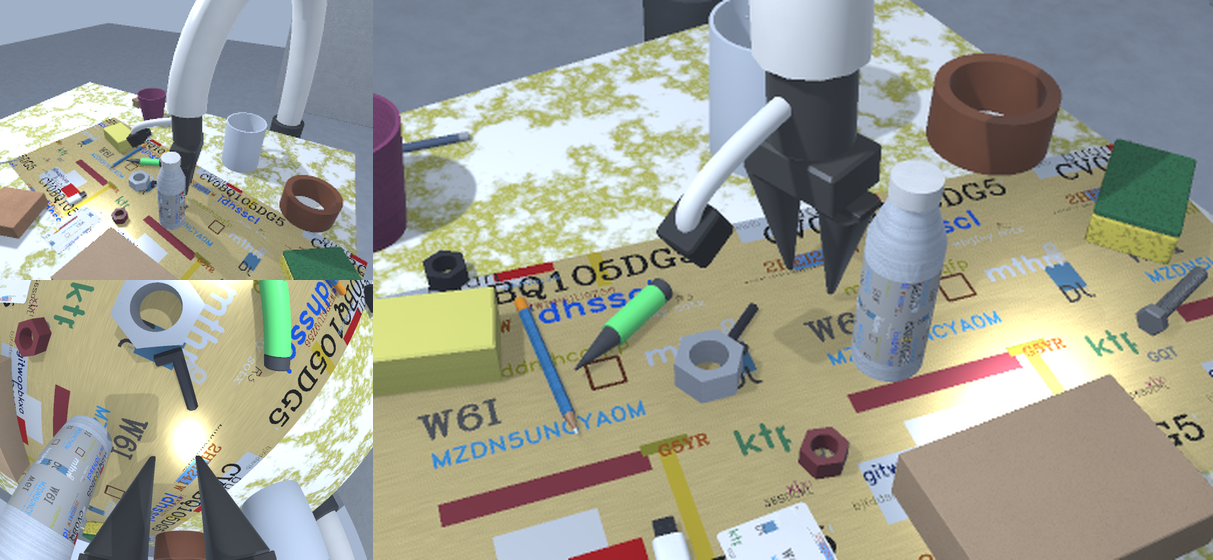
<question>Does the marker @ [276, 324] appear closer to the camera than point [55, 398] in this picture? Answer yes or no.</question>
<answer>yes</answer>
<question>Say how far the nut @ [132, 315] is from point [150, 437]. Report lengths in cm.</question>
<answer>8.8 centimeters</answer>
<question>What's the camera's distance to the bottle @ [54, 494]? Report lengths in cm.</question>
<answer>Close to 6.1 centimeters.</answer>
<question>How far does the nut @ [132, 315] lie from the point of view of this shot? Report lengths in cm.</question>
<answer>Maybe 6.6 centimeters.</answer>
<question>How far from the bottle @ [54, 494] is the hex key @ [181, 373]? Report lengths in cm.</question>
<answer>~9.7 centimeters</answer>
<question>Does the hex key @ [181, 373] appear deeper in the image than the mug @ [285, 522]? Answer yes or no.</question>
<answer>no</answer>
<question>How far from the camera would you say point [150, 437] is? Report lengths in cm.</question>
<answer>Roughly 12.8 centimeters from the viewpoint.</answer>
